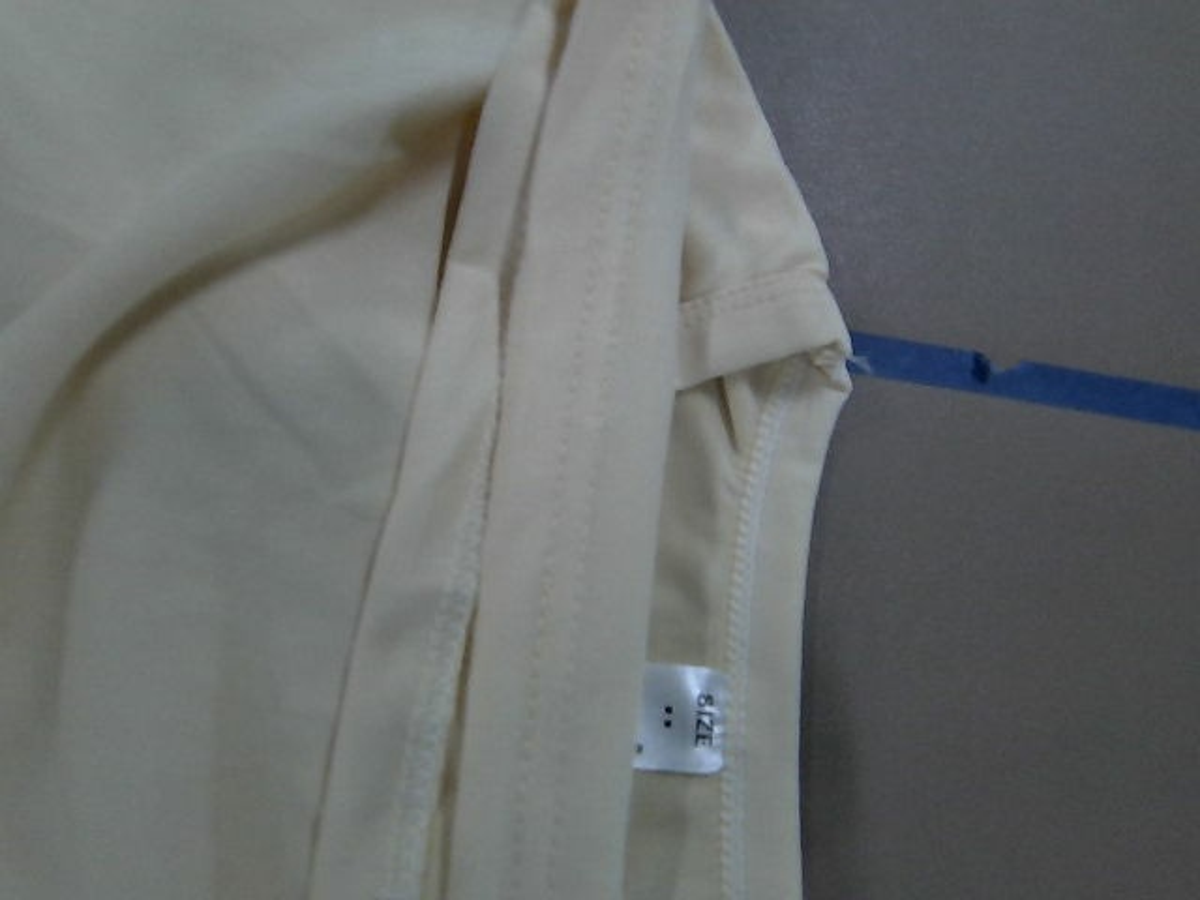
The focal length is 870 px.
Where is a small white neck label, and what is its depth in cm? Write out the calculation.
Pixel: (681, 730)
Edges: (677, 771), (686, 666)
Size in pixels = sqrt((686 - 677)^2 + (771 - 666)^2) = 105 px
Physical size: about 1.9 cm
Depth = focal length * physical size / size in pixels = 870 * 1.9 / 105 = 15.7 cm
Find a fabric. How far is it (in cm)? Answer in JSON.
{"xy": [426, 345], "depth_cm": 16.7}
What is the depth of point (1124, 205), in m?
0.215
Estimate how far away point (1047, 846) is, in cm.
17.9
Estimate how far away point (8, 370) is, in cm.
15.1
